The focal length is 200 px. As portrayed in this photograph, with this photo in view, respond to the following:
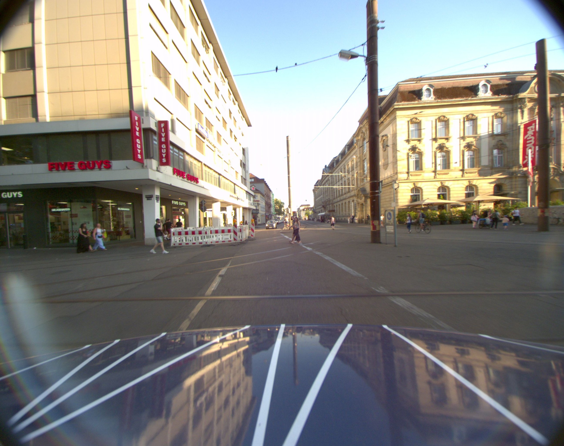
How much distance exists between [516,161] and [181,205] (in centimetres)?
4504

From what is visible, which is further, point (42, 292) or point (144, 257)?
point (144, 257)

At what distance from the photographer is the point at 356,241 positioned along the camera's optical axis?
40.8 ft

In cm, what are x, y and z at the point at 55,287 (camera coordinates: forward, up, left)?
(548, -171, 630)

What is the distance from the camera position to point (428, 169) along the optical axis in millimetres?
28489

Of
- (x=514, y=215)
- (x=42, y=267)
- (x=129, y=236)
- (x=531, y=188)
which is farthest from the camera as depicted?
(x=531, y=188)

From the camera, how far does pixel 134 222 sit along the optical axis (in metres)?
16.0

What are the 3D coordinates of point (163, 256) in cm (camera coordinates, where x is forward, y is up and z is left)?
(987, -154, 596)

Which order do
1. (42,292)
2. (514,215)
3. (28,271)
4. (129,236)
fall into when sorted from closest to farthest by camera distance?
(42,292), (28,271), (129,236), (514,215)

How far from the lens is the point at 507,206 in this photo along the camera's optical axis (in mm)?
22407

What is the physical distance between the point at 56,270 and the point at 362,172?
42.1 meters

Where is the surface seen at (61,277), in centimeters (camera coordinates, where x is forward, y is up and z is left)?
(634, -168, 711)

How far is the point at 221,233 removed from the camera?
41.8 ft

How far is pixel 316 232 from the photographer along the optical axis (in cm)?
2104

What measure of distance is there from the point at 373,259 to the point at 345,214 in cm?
4751

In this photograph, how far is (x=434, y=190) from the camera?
93.3 feet

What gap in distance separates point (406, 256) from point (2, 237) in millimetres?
26474

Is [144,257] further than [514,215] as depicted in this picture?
No

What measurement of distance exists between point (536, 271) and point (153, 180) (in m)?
16.4

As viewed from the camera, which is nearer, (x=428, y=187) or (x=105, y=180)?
(x=105, y=180)

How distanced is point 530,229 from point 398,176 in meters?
15.2

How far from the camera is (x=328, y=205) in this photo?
73.9m

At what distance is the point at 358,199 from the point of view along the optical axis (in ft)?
130
